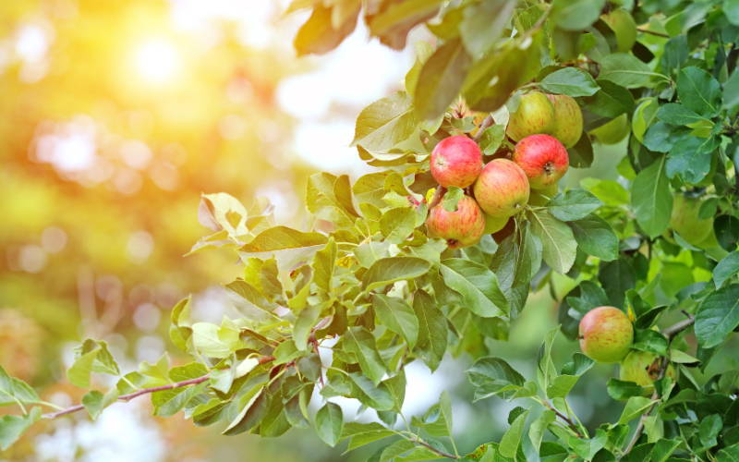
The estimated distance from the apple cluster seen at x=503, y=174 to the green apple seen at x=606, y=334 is 12 inches.
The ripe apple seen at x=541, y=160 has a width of 2 inches.
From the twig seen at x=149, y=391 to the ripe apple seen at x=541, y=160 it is 18 inches.
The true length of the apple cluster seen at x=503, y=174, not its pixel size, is 8 inches.
